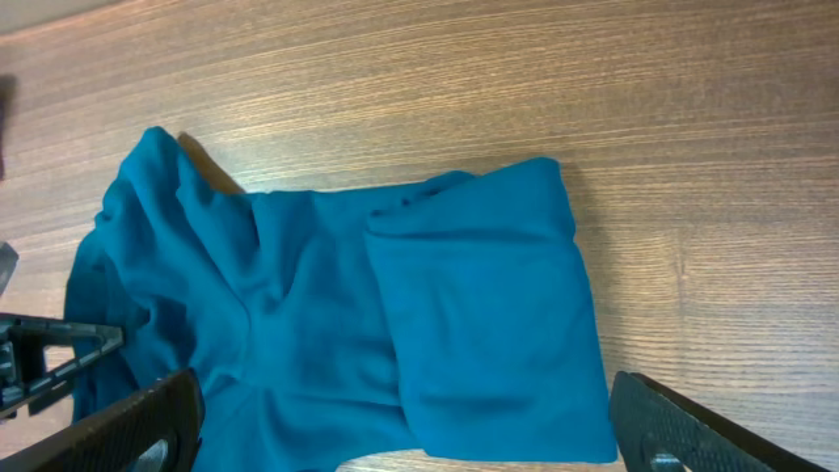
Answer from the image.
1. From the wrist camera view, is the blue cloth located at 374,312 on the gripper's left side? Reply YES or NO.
YES
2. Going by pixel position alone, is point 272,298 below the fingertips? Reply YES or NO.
NO.
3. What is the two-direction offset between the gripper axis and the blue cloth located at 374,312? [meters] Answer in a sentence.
The alignment correction needed for the blue cloth located at 374,312 in the end effector's frame is 0.031 meters left and 0.110 meters down.
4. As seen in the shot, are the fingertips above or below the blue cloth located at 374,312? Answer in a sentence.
In the shot, the fingertips are below the blue cloth located at 374,312.
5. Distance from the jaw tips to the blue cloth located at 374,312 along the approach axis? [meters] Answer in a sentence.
Measured along the approach axis, the fingertips are short of the blue cloth located at 374,312 by 0.188 meters.
